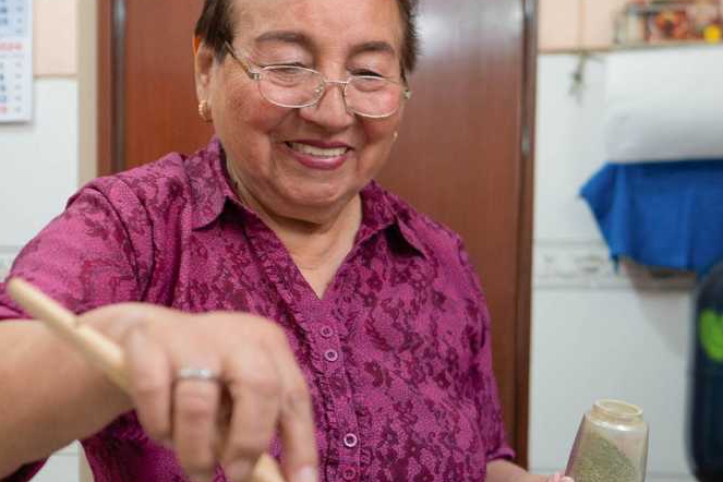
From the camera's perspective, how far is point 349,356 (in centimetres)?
103

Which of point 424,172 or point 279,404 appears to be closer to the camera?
point 279,404

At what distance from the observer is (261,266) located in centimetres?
104

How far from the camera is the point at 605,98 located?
1971 millimetres

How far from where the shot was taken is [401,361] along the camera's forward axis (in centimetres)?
107

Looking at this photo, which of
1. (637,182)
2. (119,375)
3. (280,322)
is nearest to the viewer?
(119,375)

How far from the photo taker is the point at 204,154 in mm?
1120

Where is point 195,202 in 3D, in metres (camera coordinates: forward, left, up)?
(1.04, 0.18, 0.04)

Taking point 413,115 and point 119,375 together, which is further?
point 413,115

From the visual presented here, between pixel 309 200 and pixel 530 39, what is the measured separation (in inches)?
47.8

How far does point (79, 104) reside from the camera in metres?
2.14

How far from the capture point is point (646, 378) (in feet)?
6.65

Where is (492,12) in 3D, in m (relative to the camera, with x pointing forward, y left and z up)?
(2.15, -0.29, 0.50)

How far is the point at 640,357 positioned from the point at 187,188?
4.24ft

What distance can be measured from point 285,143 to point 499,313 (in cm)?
119

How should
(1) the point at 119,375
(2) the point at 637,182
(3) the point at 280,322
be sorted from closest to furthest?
1. (1) the point at 119,375
2. (3) the point at 280,322
3. (2) the point at 637,182

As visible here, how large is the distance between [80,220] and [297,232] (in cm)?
28

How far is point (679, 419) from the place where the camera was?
2.01 m

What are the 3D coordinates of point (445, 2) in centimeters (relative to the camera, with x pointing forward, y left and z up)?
(217, -19, 53)

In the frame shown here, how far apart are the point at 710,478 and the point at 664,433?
0.43 metres

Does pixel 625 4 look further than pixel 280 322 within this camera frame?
Yes

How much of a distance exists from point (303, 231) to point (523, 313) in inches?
43.5

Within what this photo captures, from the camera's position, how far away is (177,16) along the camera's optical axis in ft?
7.43
